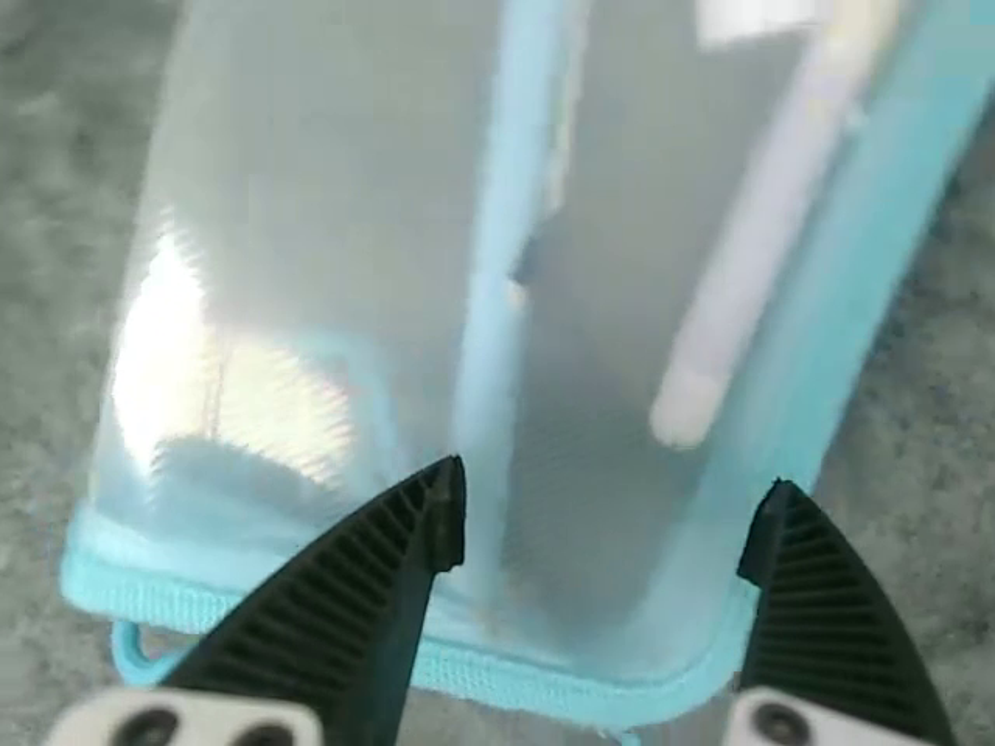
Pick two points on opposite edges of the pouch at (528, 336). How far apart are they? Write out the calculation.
Actual size: about 14.6 cm
Edge pixels: (125, 286), (856, 378)
Size in the image = sqrt((856 - 125)^2 + (378 - 286)^2) = 737 px
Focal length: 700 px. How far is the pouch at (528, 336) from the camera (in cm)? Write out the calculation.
Depth = focal length * actual size / size in the image = 700 * 14.6 / 737 = 13.9 cm
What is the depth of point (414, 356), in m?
0.140
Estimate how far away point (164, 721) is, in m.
0.071
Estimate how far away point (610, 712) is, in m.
0.153
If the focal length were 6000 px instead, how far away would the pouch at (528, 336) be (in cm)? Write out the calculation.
Depth = focal length * actual size / size in the image = 6000 * 14.6 / 737 = 118.9 cm
